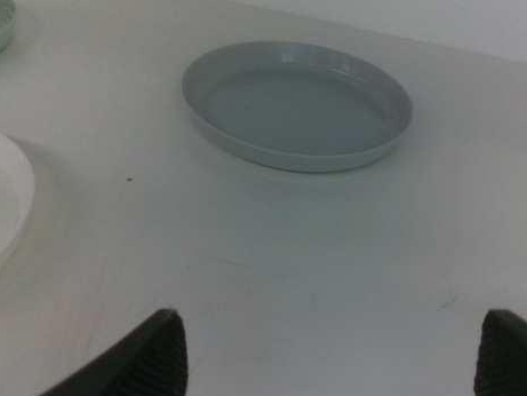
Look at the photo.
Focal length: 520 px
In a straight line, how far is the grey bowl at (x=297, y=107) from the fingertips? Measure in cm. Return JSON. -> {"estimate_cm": 33.7}
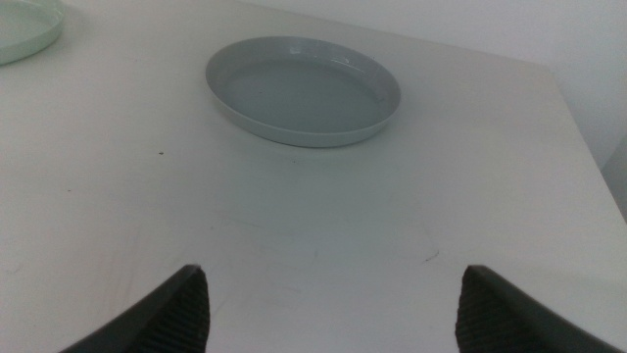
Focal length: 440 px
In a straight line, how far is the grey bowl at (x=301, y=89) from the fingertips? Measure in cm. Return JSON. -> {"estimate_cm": 34.2}
